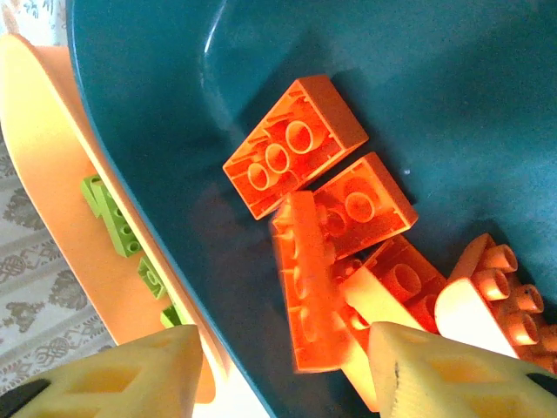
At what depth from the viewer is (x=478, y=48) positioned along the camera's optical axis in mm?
103

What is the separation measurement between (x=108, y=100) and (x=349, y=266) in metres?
0.127

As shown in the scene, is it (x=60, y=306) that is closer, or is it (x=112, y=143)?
(x=112, y=143)

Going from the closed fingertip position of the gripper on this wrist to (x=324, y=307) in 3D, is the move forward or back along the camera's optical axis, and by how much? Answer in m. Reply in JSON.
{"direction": "forward", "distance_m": 0.026}

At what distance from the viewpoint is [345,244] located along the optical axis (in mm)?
136

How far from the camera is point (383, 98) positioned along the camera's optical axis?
12.8 centimetres

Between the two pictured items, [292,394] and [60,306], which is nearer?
[292,394]

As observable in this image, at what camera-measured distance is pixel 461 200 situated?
0.403 feet

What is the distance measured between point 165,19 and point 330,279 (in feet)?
0.442

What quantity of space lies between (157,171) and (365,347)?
122 millimetres

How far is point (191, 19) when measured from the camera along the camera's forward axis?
0.529 ft

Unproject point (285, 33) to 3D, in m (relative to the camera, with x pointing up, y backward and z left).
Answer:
(0.075, -0.144, -0.002)

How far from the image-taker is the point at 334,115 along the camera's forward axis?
13.0 cm

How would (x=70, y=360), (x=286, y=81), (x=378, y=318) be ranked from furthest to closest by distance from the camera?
(x=70, y=360), (x=286, y=81), (x=378, y=318)

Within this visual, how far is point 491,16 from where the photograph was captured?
0.320ft

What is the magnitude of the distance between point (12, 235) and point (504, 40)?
0.621 m

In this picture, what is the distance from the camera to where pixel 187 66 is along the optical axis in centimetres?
17.4

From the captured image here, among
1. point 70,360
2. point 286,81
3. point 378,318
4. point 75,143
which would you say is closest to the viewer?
point 378,318

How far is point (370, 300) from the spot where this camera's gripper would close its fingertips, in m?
0.046

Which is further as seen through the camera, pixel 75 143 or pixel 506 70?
pixel 75 143

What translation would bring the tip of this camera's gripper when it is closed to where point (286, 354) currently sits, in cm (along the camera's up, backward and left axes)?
(-3.4, -6.7, -0.1)

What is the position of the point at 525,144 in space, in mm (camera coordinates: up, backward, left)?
(20, -104, -76)

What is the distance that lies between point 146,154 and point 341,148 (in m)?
0.094

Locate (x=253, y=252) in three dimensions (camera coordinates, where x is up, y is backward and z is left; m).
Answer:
(-0.023, -0.175, 0.014)

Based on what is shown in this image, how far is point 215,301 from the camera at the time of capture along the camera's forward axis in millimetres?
156

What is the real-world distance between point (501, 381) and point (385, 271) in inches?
2.76

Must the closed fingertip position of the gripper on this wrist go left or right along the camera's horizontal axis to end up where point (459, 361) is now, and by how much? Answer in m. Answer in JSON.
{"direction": "right", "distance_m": 0.036}
